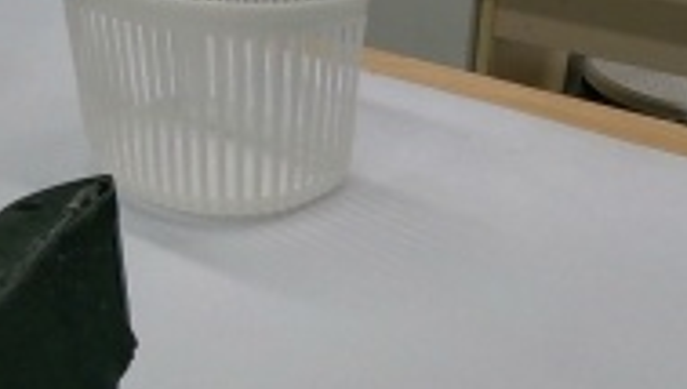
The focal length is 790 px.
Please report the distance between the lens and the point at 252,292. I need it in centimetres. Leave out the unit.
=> 29.3
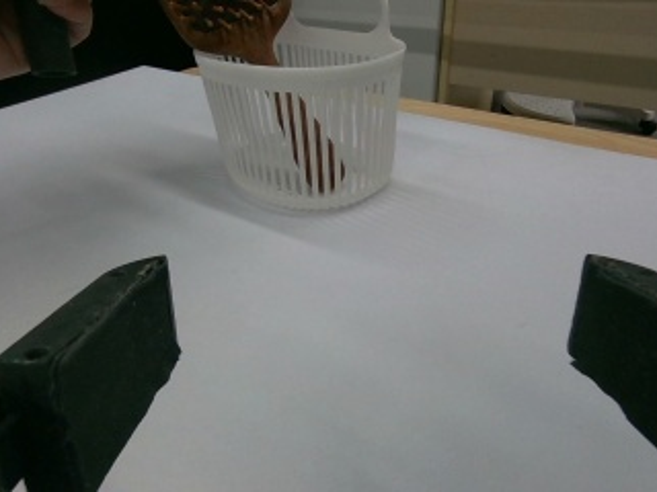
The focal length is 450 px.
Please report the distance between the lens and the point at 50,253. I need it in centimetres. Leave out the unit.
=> 27.8
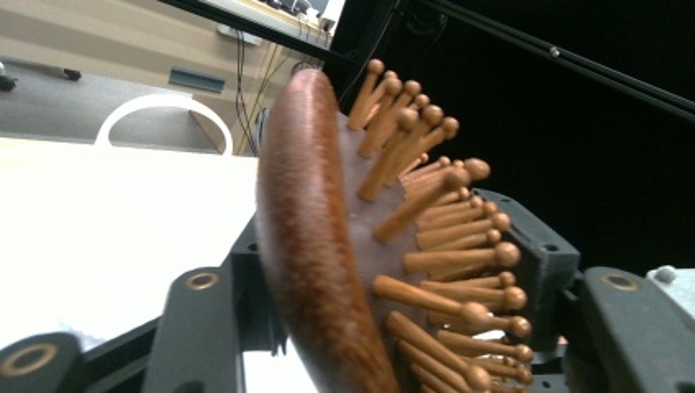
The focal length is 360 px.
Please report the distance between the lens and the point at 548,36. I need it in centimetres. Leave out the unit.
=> 105.9
